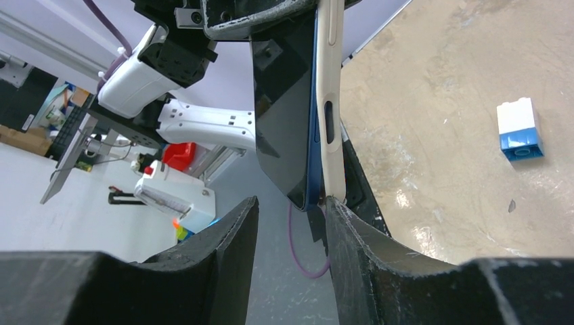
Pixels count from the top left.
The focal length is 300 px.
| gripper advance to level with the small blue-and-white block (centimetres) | 14.4 |
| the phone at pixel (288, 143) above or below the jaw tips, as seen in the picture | above |
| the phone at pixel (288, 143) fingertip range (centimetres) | 3.8 |
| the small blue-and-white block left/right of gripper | right |
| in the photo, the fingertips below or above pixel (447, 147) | below |
